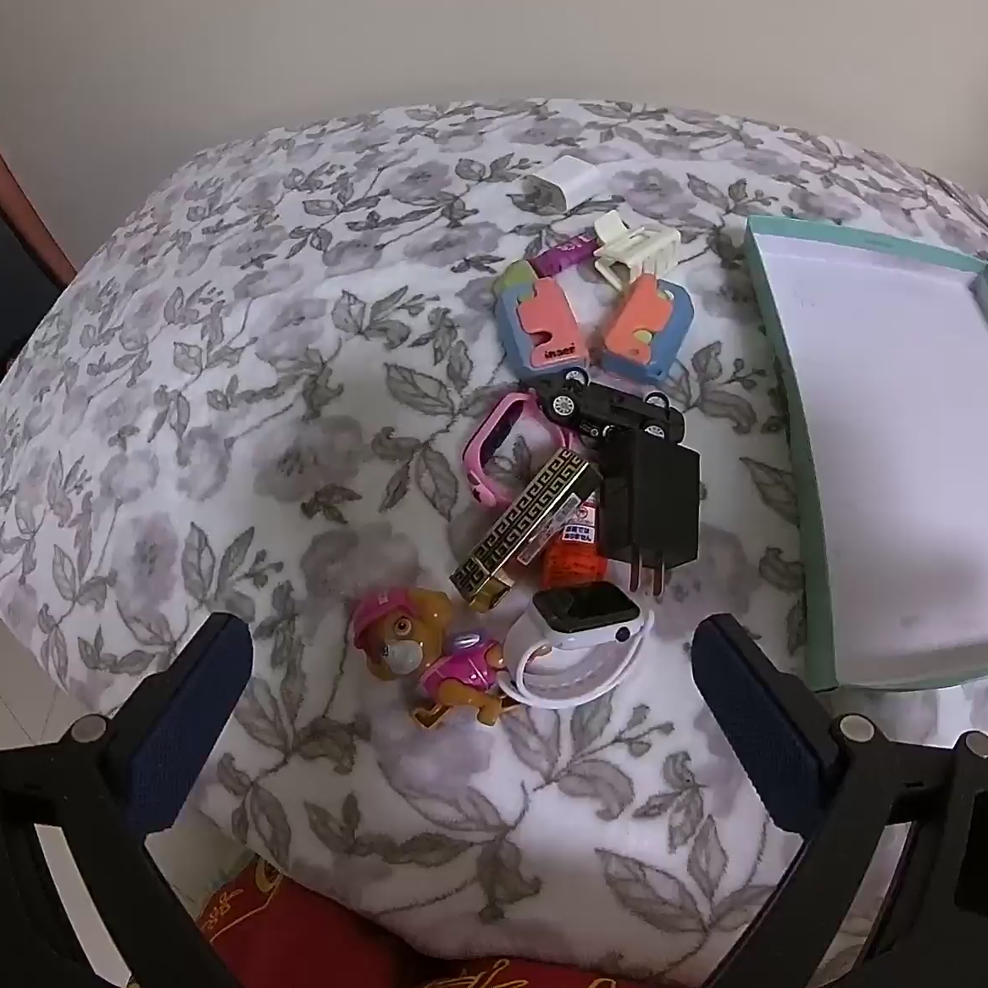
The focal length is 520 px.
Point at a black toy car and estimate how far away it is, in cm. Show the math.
Location: (577, 404)
Edges: (528, 386), (683, 432)
Apparent size = sqrt((683 - 528)^2 + (432 - 386)^2) = 162 px
Actual size: about 7.9 cm
Distance from the camera = focal length * actual size / apparent size = 520 * 7.9 / 162 = 25.4 cm
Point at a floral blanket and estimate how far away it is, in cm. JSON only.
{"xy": [242, 412], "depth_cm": 32.4}
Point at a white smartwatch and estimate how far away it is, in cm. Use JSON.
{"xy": [577, 641], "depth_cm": 17.4}
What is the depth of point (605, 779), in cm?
18.4
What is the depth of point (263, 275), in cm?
40.1
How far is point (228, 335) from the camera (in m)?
0.370
